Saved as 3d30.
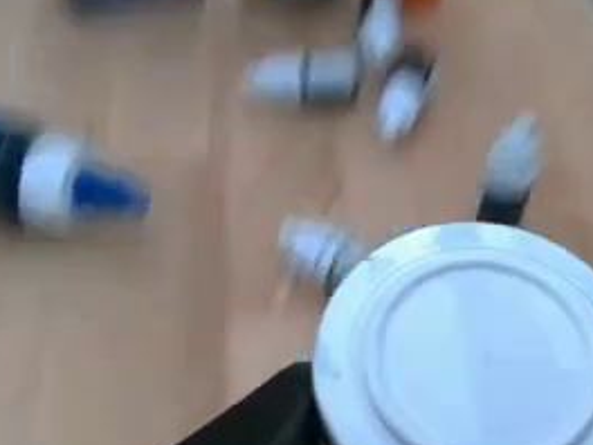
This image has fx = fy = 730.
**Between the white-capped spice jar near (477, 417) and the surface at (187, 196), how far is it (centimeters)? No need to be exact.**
21

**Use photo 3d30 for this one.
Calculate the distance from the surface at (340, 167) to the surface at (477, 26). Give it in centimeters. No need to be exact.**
12

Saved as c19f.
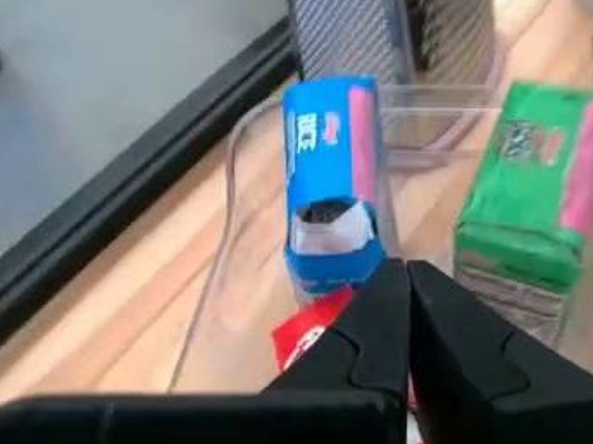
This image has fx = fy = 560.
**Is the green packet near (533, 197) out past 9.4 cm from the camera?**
Yes.

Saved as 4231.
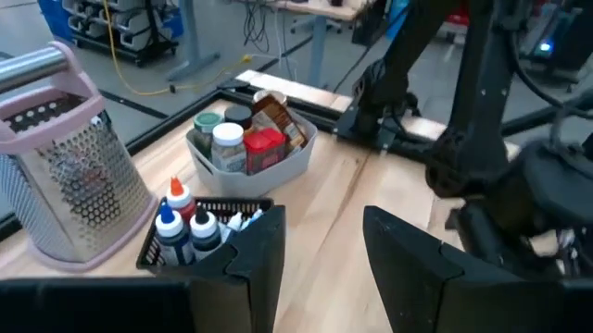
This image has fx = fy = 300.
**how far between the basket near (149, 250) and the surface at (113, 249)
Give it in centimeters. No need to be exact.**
8

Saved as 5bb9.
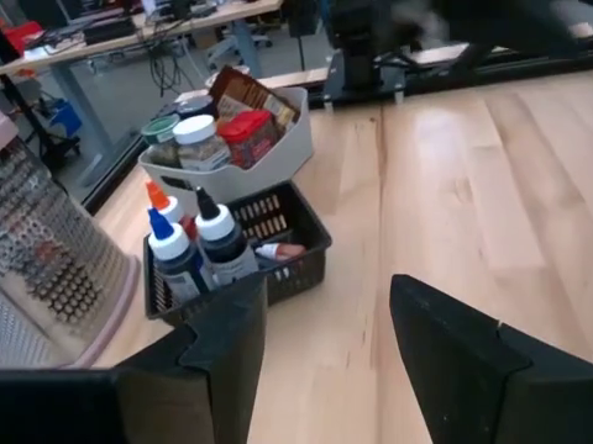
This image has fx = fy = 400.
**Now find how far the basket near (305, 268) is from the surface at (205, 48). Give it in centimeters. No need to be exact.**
389

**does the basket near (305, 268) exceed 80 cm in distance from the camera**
No.

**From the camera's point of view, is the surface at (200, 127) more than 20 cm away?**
Yes.

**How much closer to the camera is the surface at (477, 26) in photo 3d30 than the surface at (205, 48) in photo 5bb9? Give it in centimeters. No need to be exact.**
339

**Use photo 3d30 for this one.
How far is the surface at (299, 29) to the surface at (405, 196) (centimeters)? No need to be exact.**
11

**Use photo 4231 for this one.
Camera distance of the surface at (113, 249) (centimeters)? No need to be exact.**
40

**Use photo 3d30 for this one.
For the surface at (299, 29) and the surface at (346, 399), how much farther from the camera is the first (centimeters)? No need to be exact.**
26

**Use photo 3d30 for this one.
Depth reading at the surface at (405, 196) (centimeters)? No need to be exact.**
29

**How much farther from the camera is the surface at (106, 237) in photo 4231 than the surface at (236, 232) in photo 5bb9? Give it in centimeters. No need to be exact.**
8

